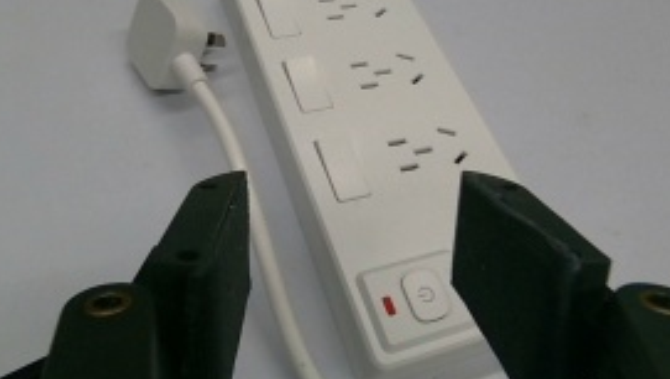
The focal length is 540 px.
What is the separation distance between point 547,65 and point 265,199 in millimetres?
179

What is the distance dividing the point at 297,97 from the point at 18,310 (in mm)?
134

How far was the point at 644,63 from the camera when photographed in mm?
317

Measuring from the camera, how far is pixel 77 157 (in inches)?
8.81

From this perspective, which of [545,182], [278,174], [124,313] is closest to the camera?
[124,313]

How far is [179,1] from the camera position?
0.771 ft

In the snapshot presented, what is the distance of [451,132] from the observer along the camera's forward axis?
23.1cm

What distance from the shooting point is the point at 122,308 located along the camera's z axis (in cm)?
7.1

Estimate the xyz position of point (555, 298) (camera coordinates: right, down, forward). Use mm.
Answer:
(32, 16, 79)

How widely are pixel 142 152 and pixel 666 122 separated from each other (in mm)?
269

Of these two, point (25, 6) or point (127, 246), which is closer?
point (127, 246)

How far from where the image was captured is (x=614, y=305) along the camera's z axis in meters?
0.07

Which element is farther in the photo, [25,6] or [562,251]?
[25,6]

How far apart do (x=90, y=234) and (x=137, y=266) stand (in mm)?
24

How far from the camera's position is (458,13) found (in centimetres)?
31.4

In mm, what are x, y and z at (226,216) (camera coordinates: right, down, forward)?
(-19, 5, 92)

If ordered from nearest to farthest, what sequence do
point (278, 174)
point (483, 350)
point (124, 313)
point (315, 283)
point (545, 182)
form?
point (124, 313) → point (483, 350) → point (315, 283) → point (278, 174) → point (545, 182)

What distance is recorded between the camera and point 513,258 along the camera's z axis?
0.297 feet

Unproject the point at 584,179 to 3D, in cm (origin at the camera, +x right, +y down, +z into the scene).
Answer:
(12.0, -0.4, 26.2)

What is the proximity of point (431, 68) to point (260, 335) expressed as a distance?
14.1 cm

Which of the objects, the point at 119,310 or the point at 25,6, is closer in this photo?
the point at 119,310

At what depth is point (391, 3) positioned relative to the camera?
271mm

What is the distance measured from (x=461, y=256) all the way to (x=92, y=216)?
0.516 feet
